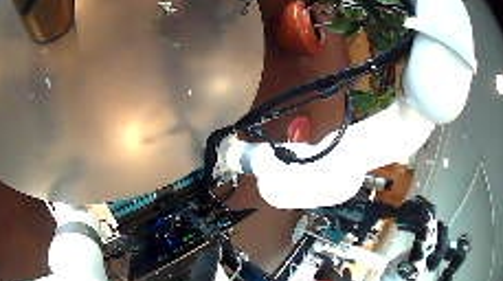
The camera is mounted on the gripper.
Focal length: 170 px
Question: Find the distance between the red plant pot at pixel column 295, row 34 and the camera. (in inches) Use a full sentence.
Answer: Measured from the camera, the red plant pot at pixel column 295, row 34 is 55 inches away.

